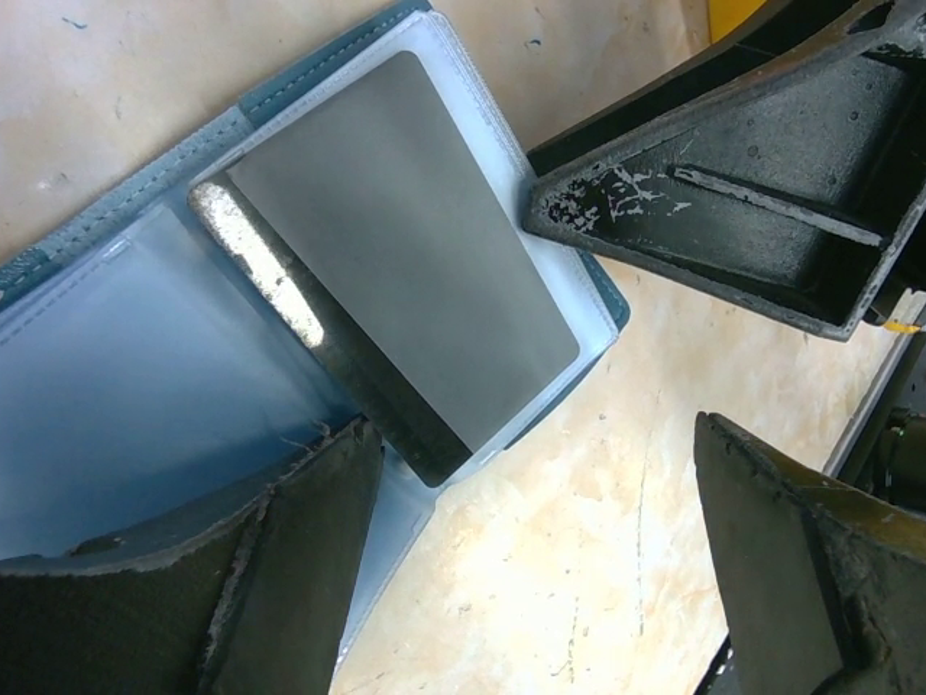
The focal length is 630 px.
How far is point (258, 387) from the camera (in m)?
0.129
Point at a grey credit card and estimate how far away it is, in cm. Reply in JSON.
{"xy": [362, 184], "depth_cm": 13.0}
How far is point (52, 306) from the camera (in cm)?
10.5
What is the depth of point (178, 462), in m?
0.121
